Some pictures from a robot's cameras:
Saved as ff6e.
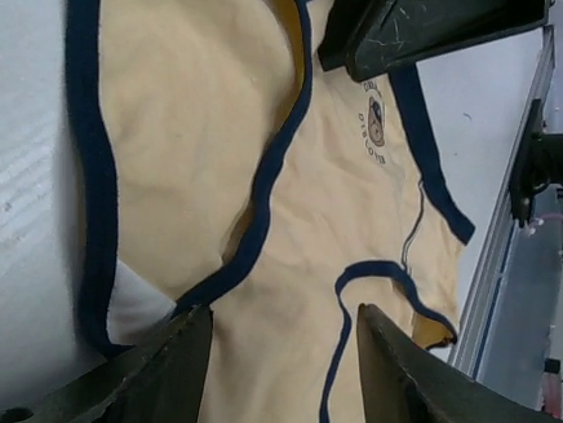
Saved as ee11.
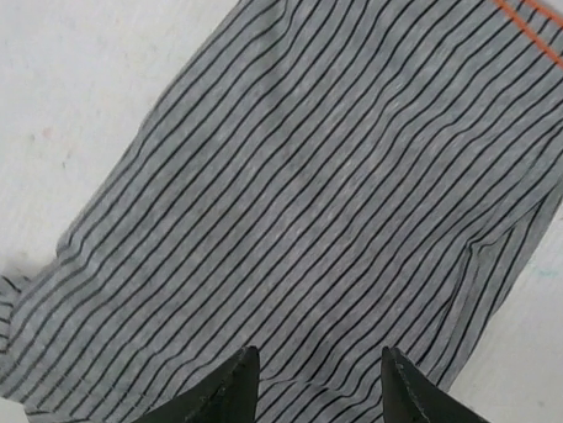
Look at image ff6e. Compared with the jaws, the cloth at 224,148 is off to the left.
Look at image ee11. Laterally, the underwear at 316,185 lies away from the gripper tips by 0.5 cm left.
